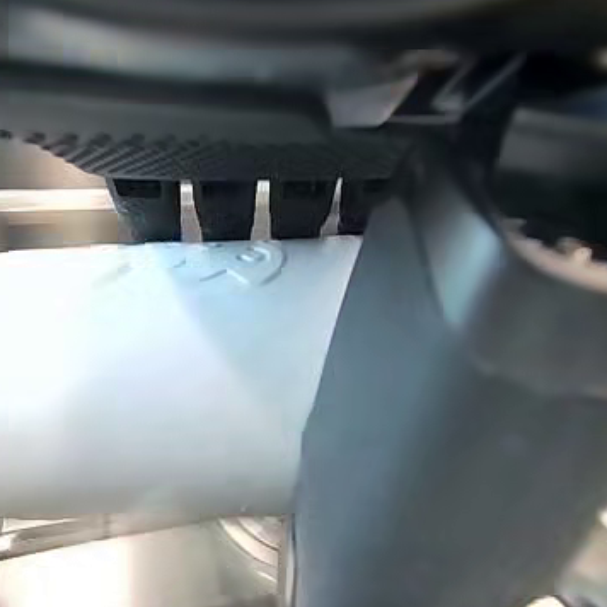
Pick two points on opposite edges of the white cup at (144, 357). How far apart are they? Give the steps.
Actual size ≈ 4.9 cm
Opposite edges: (141, 244), (149, 515)
Apparent size = √((149 − 141)² + (515 − 244)²) = 271 px
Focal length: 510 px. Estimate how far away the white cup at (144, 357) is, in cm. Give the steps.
Distance = focal length × actual size / apparent size = 510 × 4.9 / 271 = 9.2 cm
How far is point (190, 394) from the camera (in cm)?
8.4
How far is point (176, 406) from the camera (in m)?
0.084
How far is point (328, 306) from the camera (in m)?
0.090
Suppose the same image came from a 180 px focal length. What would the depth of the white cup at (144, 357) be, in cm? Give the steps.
Distance = focal length × actual size / apparent size = 180 × 4.9 / 271 = 3.3 cm
